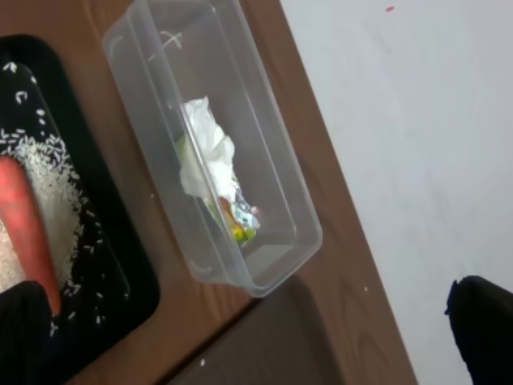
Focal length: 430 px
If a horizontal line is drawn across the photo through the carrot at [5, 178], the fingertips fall below it.
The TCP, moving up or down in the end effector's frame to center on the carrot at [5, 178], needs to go 9.5 centimeters down.
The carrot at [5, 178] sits 33.5 centimeters from the camera.
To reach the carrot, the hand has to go left.
